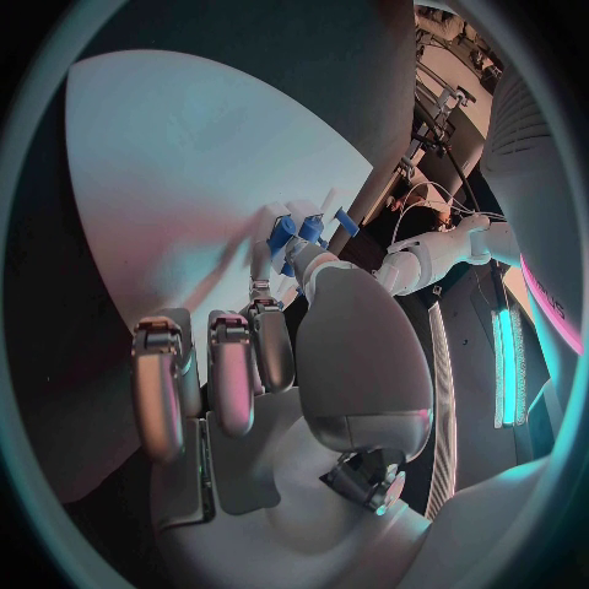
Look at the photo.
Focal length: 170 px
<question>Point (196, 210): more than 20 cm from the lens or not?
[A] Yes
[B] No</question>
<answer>B</answer>
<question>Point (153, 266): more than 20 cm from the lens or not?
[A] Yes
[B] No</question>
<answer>B</answer>
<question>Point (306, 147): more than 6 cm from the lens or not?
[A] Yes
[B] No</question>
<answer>A</answer>
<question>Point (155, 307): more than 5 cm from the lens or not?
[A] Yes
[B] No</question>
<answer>A</answer>
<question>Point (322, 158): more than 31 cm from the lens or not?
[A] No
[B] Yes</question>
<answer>A</answer>
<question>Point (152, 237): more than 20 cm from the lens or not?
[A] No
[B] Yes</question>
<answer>A</answer>
